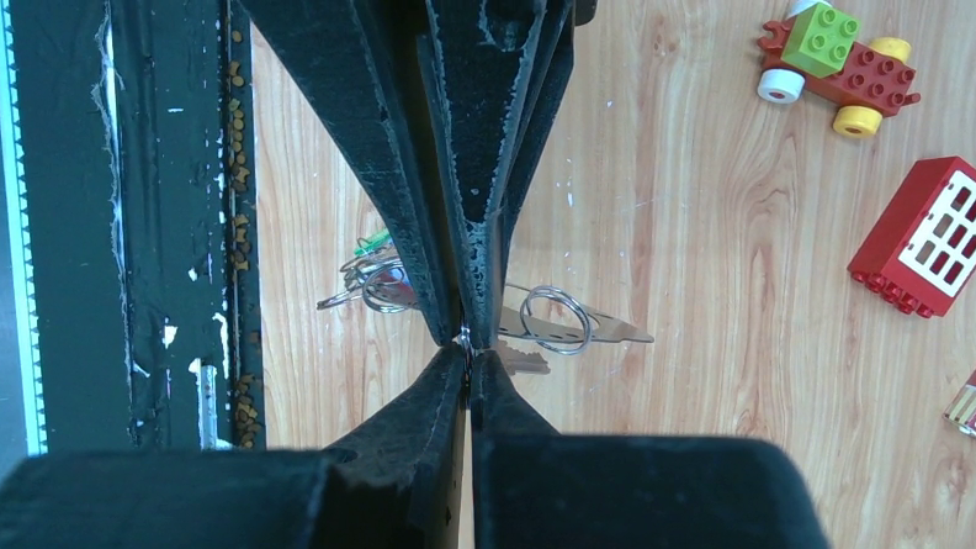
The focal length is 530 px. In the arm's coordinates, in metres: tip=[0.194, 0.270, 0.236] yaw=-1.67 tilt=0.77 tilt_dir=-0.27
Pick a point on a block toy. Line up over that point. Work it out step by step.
Block toy: at (948, 212)
Where the gripper would land: (435, 281)
Offset right in the image ≈ 0.356 m
Offset up in the image ≈ 0.046 m
Image right, in the arm's axes = (cos(yaw), sin(yaw)) = (cos(-1.67), sin(-1.67)) = (-0.099, -0.995)
Image up, in the arm's axes = (-sin(yaw), cos(yaw)) = (0.995, -0.099)
Move = offset right * image right + offset up * image up = 0.356 * (-0.099, -0.995) + 0.046 * (0.995, -0.099) = (0.011, -0.359) m
Goal = tip + move = (0.194, 0.270) + (0.011, -0.359) = (0.205, -0.089) m
Distance to move = sqrt(0.011^2 + (-0.359)^2) = 0.359 m
Lined up before the move (within 0.02 m)? 0.359 >= 0.02, so no
